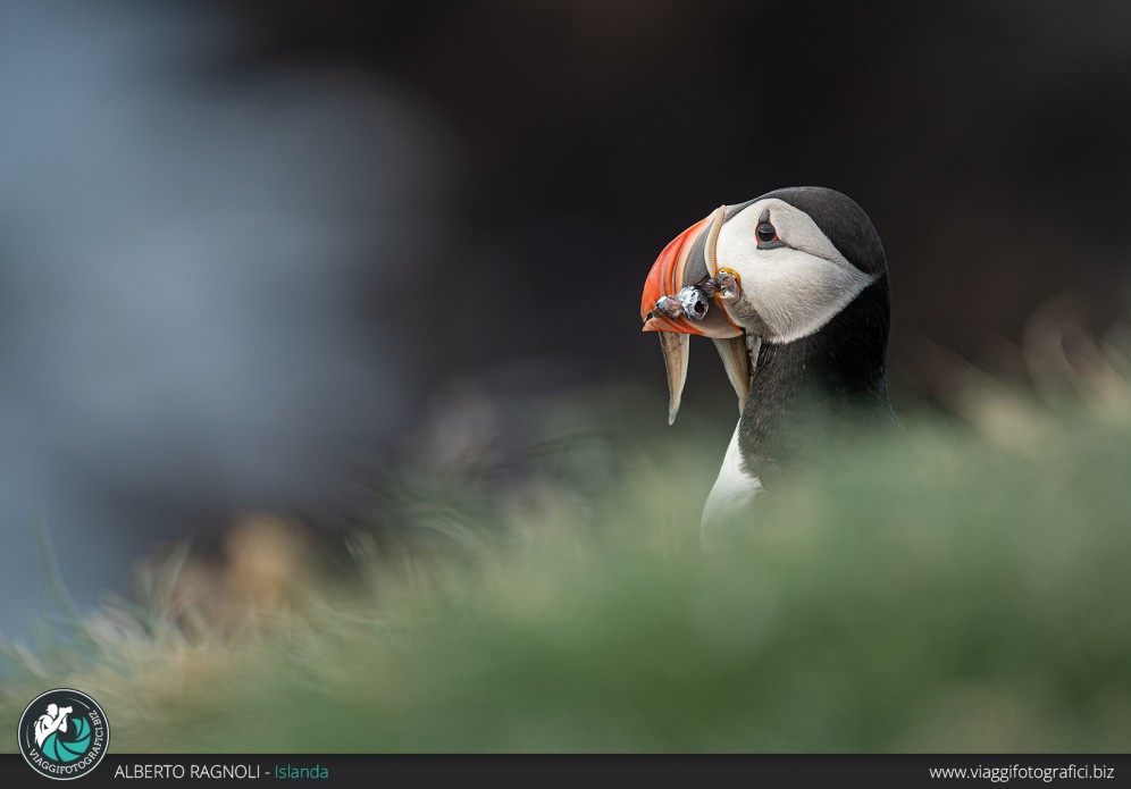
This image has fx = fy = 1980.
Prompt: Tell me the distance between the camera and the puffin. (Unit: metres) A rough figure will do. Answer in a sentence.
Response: Along the camera's viewing axis, the puffin is 0.66 m out.

